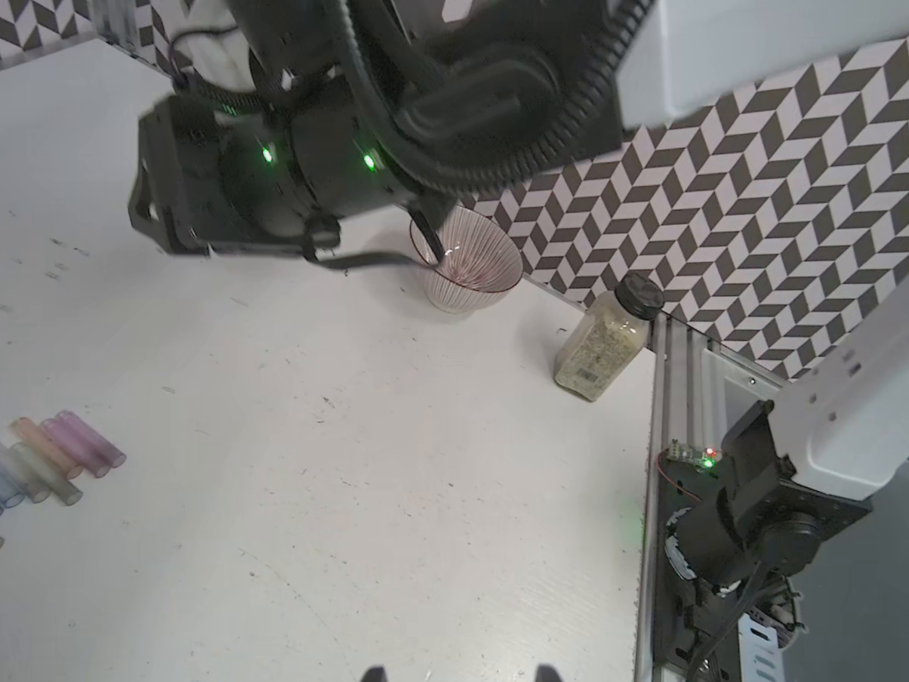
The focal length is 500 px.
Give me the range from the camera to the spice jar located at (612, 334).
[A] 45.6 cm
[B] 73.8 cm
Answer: [A]
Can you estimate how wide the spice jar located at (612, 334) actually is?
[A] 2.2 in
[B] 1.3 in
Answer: [A]
